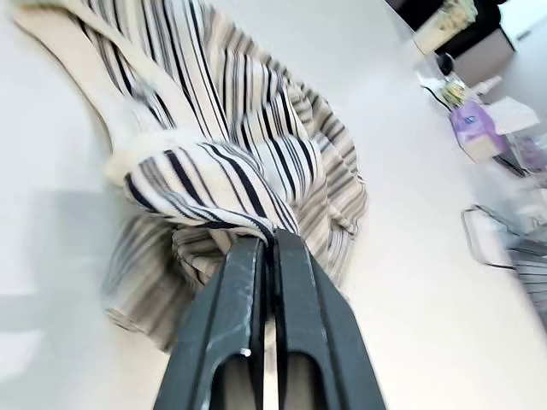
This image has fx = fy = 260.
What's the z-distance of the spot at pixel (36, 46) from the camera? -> About 0.160 meters from the camera.
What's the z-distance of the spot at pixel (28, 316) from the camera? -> About 0.118 meters from the camera.
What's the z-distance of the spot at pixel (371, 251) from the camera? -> About 0.272 meters from the camera.
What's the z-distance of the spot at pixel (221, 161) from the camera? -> About 0.121 meters from the camera.
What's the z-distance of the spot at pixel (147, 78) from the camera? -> About 0.175 meters from the camera.
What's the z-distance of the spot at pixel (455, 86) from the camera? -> About 0.711 meters from the camera.
